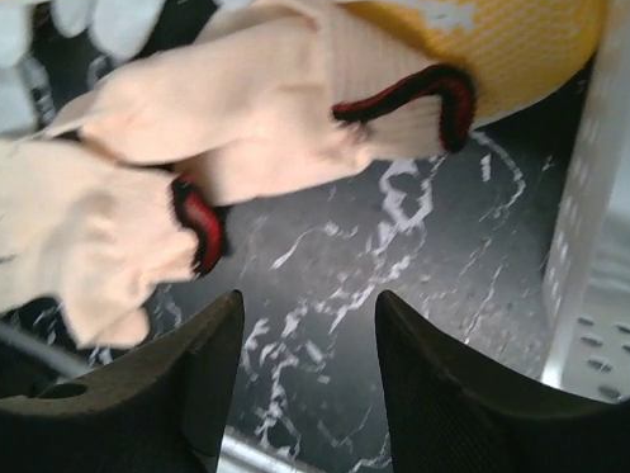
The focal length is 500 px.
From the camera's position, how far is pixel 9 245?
12.23 inches

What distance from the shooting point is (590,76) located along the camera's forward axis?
0.193 m

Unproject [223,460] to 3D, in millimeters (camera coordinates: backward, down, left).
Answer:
(-316, 143, 58)

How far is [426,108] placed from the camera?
0.184 metres

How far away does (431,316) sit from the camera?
0.801ft

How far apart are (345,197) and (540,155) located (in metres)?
0.088

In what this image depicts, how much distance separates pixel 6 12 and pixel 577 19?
252mm

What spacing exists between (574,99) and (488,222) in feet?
0.200

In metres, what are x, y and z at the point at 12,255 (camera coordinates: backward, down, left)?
(-0.314, 0.012, 0.192)

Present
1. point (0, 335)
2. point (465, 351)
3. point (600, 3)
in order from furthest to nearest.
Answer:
1. point (0, 335)
2. point (600, 3)
3. point (465, 351)

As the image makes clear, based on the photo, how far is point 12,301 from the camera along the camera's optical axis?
0.324 m

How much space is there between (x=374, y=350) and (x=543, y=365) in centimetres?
8.1

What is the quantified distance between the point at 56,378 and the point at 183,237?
0.163 metres

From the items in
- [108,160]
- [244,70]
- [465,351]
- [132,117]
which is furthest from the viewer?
[108,160]

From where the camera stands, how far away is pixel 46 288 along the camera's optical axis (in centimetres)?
30.6

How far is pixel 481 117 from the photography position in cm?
19.6

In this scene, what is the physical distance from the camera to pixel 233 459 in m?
0.313

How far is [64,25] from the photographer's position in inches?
9.92

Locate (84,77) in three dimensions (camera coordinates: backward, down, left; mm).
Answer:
(-266, -85, 124)

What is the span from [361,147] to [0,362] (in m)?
0.299

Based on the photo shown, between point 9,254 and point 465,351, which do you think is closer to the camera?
point 465,351

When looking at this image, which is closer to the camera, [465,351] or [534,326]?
[465,351]
